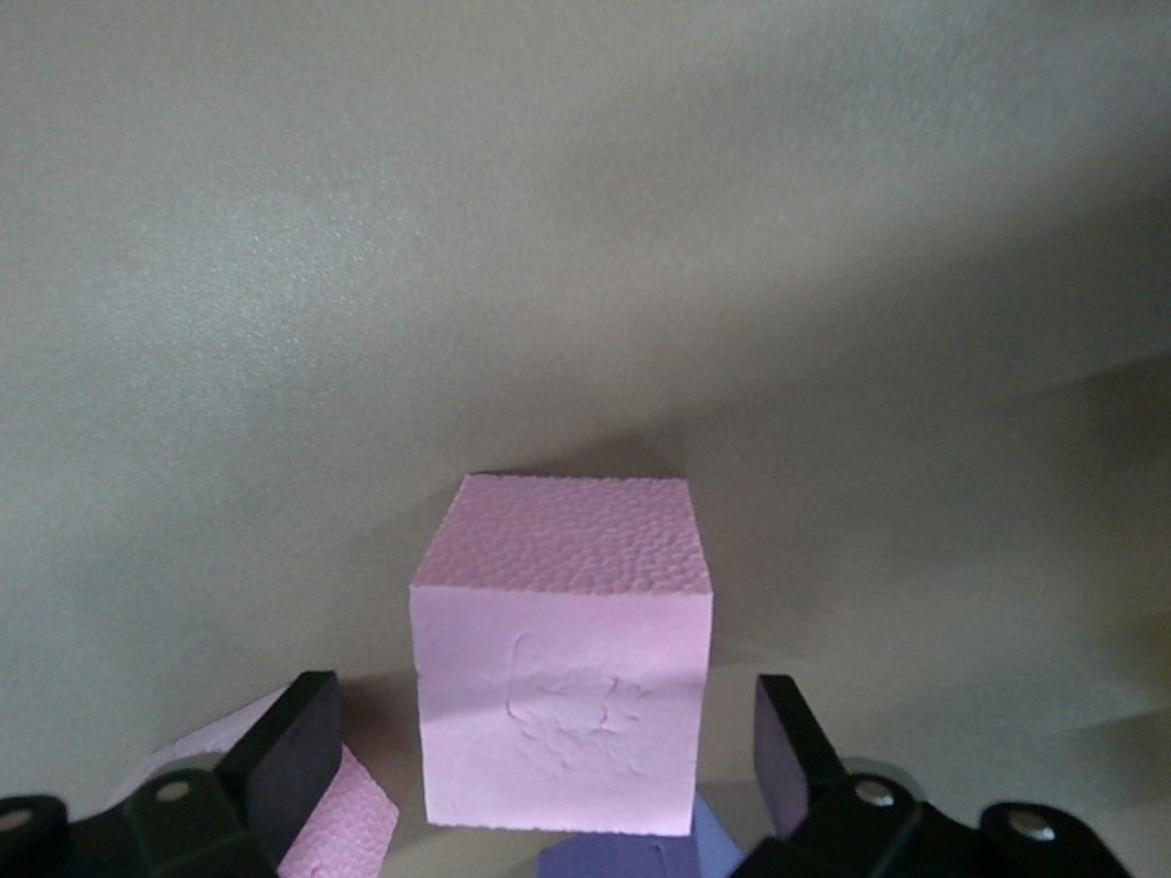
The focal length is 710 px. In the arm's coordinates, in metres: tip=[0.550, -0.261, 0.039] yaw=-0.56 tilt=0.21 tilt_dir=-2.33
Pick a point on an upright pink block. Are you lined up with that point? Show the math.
Upright pink block: pixel (562, 668)
Spot straight below the gripper: (546, 714)
Error right in the picture ≈ 0.006 m
Error up in the picture ≈ 0.021 m
Picture right, in the arm's axes = (cos(yaw), sin(yaw)) = (cos(-0.56), sin(-0.56)) = (0.847, -0.531)
Picture up, in the arm's axes = (-sin(yaw), cos(yaw)) = (0.531, 0.847)
Move = error right × picture right + error up × picture up = 0.006 × (0.847, -0.531) + 0.021 × (0.531, 0.847) = (0.016, 0.015) m
New position = tip + move = (0.550, -0.261) + (0.016, 0.015) = (0.566, -0.246) m
Distance to move = √(0.016² + 0.015²) = 0.022 m
Lined up (within 0.02 m)? 0.022 ≥ 0.02, so no
